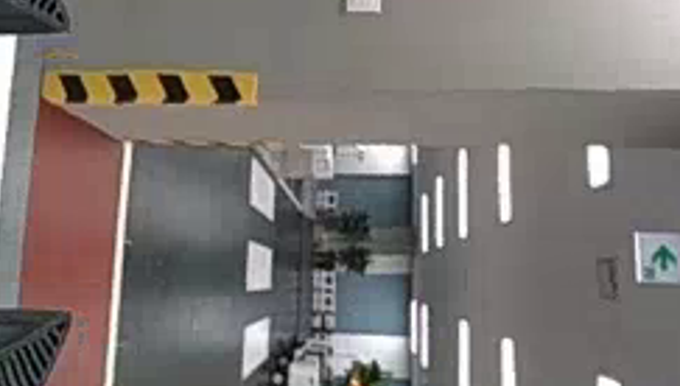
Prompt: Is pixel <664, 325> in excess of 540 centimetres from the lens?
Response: No.

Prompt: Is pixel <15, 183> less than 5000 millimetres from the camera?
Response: Yes.

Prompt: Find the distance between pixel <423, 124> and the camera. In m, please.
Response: 2.482 metres.

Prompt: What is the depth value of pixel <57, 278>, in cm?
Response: 247.7 centimetres.

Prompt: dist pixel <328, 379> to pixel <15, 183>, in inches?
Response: 366.7 inches.

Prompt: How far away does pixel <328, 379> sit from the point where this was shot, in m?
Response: 10.736 metres.

